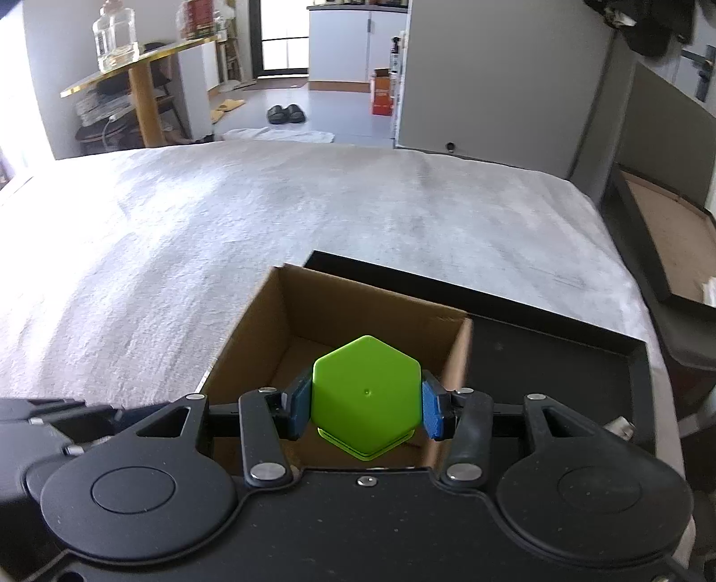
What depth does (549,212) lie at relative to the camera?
1.591 feet

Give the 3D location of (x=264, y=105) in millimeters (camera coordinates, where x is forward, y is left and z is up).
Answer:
(2021, 731, 1340)

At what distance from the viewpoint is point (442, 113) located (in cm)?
131.5

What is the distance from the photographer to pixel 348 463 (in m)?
0.228

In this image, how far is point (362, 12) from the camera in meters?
1.749

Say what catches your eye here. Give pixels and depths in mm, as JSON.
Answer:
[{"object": "black tray", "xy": [559, 358], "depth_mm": 307}, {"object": "yellow table", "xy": [145, 100], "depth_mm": 743}, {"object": "green hexagonal block", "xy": [366, 395], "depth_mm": 116}, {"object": "open cardboard box", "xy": [268, 313], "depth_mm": 245}]

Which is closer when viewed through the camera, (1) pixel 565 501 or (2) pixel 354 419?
(1) pixel 565 501

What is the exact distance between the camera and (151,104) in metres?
0.767

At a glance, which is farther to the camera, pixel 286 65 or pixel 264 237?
pixel 286 65

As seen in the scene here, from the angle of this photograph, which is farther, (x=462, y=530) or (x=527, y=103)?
(x=527, y=103)

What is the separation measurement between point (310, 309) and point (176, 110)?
5.489ft

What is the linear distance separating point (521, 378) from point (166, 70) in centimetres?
169.2

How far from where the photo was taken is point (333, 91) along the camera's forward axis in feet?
7.352

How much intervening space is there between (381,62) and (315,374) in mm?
2611

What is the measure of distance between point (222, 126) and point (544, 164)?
1.867 m

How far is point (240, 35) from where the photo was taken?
2.178m

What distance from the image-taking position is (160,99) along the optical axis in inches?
43.84

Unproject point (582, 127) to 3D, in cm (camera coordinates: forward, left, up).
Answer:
(118.9, -102.1, 79.1)
